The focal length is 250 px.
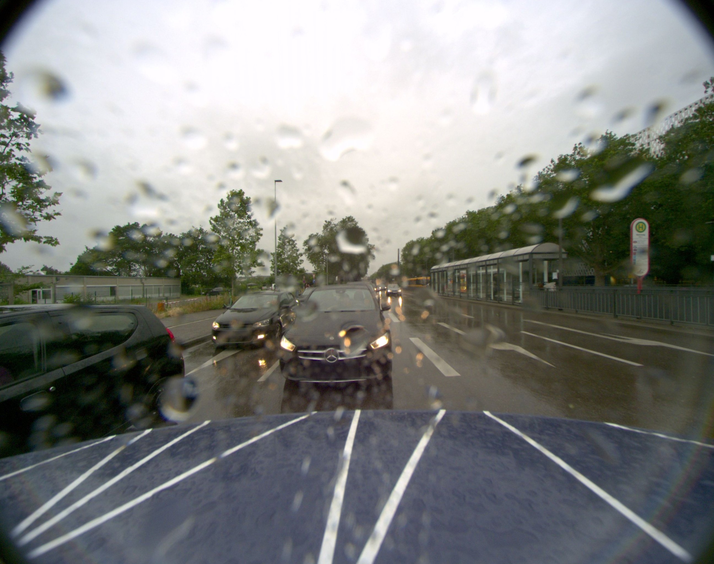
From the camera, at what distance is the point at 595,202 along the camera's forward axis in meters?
28.1

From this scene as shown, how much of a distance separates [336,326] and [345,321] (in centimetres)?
54

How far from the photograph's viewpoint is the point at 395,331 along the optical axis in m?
8.50

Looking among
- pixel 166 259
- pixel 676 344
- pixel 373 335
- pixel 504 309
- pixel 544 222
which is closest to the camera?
pixel 373 335

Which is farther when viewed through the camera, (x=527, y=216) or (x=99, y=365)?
(x=527, y=216)

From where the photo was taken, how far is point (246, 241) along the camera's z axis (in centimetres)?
1949

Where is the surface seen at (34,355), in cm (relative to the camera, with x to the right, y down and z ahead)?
(-244, 54, 189)

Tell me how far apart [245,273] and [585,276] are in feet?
229

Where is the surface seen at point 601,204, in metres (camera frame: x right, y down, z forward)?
(26.75, -8.81, 27.63)

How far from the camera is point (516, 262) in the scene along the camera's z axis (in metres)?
13.2

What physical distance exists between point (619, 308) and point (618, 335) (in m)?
1.68

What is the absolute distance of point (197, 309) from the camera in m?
14.0

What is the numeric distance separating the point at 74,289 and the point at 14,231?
134ft

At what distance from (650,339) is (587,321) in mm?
1995

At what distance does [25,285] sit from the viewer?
16478 mm

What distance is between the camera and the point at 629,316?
7695 millimetres

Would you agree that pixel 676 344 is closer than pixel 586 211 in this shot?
Yes

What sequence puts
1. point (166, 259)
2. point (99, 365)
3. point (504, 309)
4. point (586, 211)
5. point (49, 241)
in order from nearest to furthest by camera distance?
1. point (99, 365)
2. point (49, 241)
3. point (504, 309)
4. point (586, 211)
5. point (166, 259)

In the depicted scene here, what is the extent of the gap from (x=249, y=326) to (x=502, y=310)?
488 inches

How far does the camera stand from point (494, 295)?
16.8 metres

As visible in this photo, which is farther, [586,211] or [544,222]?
[544,222]

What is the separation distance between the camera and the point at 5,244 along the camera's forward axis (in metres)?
6.57

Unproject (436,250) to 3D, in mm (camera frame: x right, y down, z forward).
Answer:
(21277, -9424, 68458)
